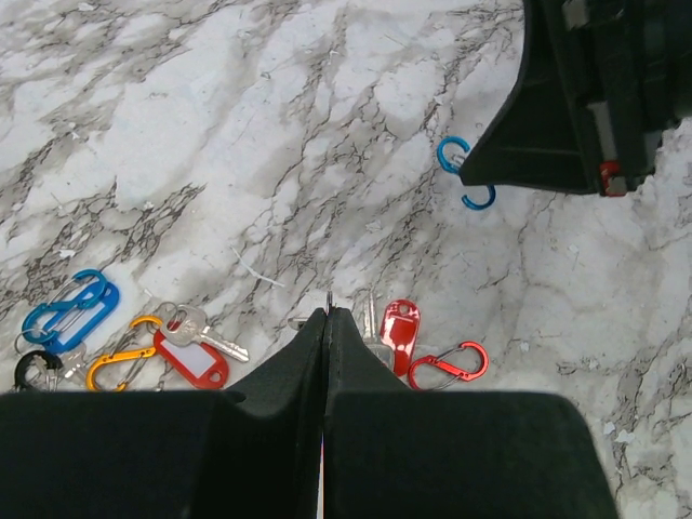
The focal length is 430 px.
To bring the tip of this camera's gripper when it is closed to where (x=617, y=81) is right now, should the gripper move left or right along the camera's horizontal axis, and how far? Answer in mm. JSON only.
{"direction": "right", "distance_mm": 105}

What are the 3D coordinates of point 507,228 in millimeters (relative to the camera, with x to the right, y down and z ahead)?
(110, -26, 294)

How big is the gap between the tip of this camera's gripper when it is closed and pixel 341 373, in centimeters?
6.3

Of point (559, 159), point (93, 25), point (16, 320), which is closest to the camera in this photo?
point (559, 159)

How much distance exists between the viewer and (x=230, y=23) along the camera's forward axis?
33.2 cm

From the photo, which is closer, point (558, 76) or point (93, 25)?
point (558, 76)

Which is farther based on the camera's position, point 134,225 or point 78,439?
point 134,225

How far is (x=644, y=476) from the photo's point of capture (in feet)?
0.811

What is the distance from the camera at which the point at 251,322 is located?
0.835 ft

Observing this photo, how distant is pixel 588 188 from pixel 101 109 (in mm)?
312

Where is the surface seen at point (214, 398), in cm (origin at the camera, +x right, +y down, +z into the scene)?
(-1.1, 1.1, 3.4)

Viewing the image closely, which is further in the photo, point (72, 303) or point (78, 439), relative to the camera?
point (72, 303)

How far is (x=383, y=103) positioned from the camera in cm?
32.0

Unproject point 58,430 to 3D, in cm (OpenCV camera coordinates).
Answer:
(-2.2, 1.2, 3.1)

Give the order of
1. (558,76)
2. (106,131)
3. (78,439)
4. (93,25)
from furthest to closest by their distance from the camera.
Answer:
(93,25) > (106,131) > (558,76) > (78,439)

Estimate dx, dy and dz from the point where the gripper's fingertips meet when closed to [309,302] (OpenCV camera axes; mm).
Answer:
(-18, 4, 113)

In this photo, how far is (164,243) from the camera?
266 millimetres

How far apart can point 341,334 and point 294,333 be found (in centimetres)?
14.7

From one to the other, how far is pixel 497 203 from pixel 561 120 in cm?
10.5

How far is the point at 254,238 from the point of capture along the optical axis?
10.75 inches

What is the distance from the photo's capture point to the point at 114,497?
1.12 inches

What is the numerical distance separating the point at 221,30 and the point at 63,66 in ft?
0.383

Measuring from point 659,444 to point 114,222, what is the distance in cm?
36.4

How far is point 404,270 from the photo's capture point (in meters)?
0.276

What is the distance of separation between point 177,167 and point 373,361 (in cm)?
24.3

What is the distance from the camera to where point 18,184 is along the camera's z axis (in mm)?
269

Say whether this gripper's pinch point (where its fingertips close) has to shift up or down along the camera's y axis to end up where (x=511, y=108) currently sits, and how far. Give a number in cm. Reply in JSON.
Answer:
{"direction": "up", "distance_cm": 9.4}
